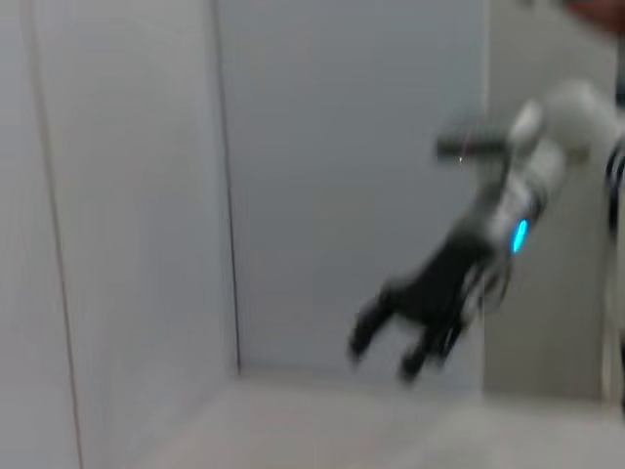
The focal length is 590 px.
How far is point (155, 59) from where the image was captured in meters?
0.76

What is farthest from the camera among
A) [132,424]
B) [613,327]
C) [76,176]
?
[613,327]

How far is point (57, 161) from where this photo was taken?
59.1 cm

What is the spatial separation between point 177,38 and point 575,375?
4.868 ft

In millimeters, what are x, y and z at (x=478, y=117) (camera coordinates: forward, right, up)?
(830, 238, 166)

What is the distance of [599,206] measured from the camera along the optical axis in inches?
65.73

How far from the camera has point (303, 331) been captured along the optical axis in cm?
96.4

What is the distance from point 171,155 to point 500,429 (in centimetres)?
62.3

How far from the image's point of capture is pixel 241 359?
1003 millimetres

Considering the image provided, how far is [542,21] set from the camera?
167.9 cm

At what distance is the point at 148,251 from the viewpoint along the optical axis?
0.75 m

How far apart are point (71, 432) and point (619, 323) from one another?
1.56m

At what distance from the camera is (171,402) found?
0.80 m

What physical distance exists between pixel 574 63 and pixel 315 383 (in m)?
1.24

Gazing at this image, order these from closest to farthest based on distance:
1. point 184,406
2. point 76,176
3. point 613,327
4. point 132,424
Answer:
point 76,176
point 132,424
point 184,406
point 613,327

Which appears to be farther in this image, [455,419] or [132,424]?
[455,419]

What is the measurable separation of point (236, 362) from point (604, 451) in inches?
22.07

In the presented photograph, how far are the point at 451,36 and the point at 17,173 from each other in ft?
1.92

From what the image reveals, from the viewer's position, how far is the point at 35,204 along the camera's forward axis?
564 mm

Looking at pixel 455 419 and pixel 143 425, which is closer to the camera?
pixel 143 425

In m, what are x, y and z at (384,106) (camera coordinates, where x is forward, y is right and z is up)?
(0.871, 0.114, 0.192)

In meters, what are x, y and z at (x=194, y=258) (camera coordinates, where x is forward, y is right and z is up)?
(0.859, -0.161, -0.031)

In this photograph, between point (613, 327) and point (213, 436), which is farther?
point (613, 327)
